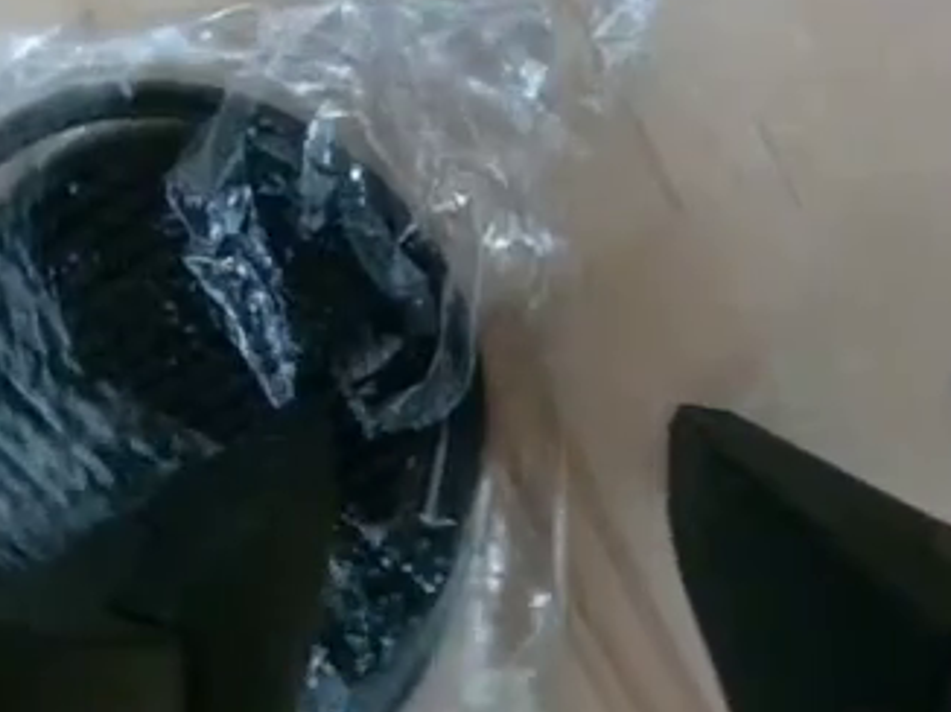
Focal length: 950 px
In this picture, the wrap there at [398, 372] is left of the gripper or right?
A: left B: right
A
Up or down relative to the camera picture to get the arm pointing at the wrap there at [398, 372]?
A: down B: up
B
